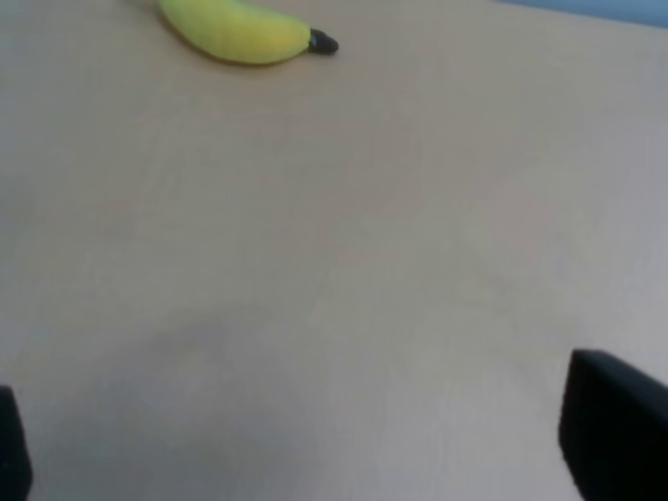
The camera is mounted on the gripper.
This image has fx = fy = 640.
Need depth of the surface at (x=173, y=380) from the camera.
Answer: 40.1 cm
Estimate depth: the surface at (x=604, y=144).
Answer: 51.8 cm
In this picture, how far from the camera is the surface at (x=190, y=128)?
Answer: 52.7 cm
